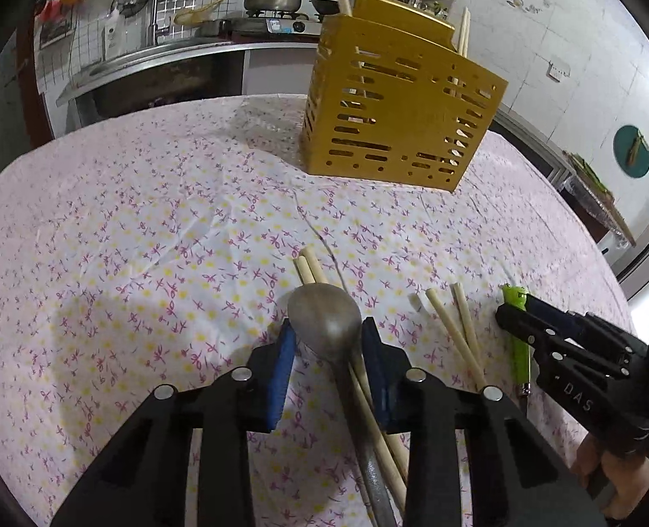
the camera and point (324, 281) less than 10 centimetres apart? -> No
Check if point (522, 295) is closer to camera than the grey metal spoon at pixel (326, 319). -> No
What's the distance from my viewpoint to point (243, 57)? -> 63.0 centimetres
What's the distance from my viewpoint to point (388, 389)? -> 7.2 centimetres
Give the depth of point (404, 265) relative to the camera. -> 16.3 centimetres
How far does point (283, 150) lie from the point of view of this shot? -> 21.4 centimetres
